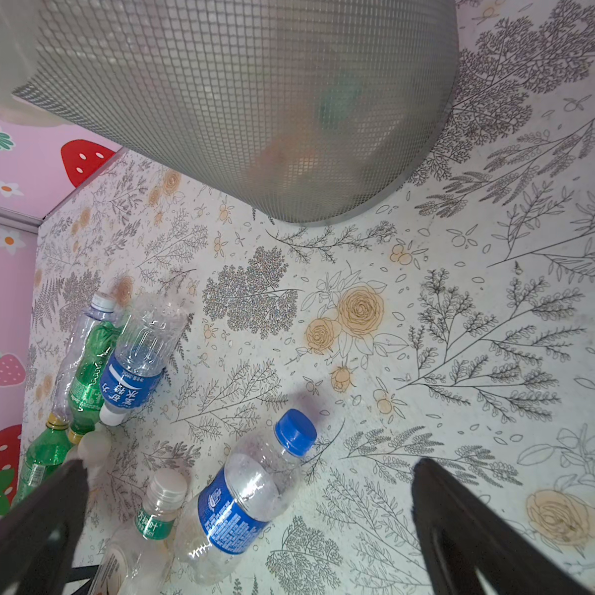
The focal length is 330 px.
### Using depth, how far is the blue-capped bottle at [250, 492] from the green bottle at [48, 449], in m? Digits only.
0.403

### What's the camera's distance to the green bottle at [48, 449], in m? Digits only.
0.508

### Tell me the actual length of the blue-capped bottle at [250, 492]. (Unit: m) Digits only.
0.156

